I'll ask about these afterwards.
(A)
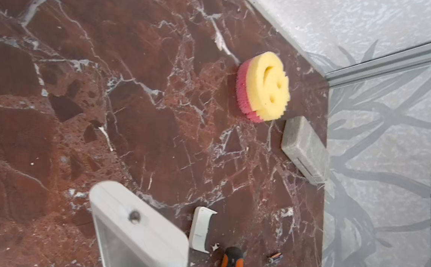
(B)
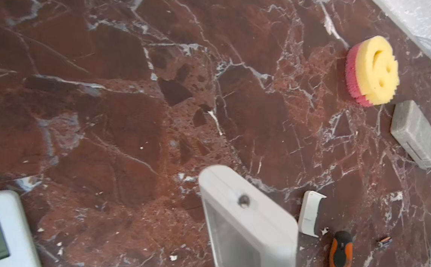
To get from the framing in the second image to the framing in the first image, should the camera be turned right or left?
Right.
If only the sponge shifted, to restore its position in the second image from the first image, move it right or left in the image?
Right.
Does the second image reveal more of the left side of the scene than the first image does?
Yes.
